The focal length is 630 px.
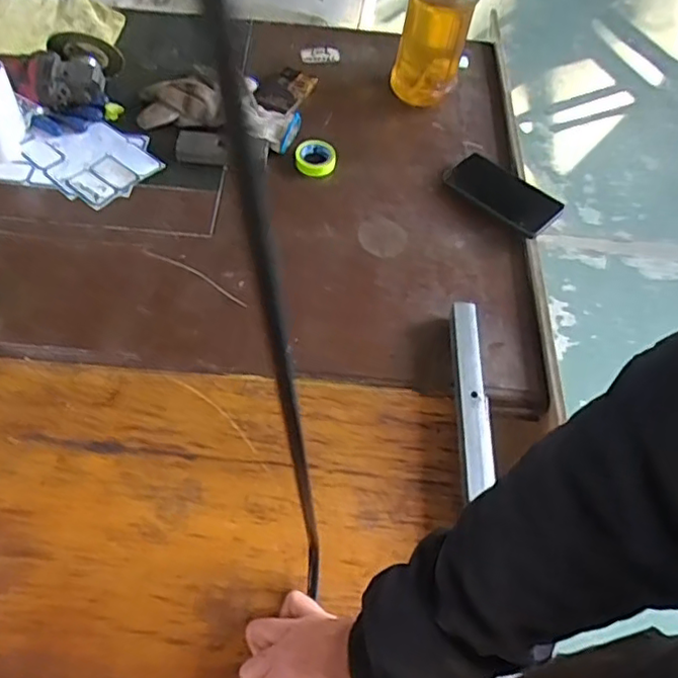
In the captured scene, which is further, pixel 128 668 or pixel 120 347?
pixel 120 347

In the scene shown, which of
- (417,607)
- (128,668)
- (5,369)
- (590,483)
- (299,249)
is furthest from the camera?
(299,249)

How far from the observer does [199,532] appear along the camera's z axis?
1.975ft

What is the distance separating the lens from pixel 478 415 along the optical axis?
664 millimetres

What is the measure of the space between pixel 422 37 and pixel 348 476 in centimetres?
72.6

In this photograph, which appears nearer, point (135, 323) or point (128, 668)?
point (128, 668)

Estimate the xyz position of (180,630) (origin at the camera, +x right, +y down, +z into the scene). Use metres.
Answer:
(-0.141, 0.259, 0.557)

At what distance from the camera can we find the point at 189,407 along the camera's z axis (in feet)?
2.211

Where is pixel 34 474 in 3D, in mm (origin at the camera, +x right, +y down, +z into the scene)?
(-305, 135, 624)

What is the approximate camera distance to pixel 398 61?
98.8 cm

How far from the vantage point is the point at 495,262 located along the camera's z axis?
31.55 inches

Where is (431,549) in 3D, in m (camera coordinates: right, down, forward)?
(0.069, 0.157, 0.472)

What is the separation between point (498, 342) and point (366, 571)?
30.5cm

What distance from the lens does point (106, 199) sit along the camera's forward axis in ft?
2.738

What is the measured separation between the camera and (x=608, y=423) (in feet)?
1.118

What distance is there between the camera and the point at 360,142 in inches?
36.76

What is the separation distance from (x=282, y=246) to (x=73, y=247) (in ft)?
0.868

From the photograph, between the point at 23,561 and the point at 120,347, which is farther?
the point at 120,347

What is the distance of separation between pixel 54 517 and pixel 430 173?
0.637 meters

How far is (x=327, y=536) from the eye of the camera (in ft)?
1.999

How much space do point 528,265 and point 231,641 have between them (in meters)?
0.557

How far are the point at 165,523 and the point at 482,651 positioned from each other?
1.050 feet

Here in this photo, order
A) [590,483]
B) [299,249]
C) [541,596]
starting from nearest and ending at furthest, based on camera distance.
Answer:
[590,483] → [541,596] → [299,249]
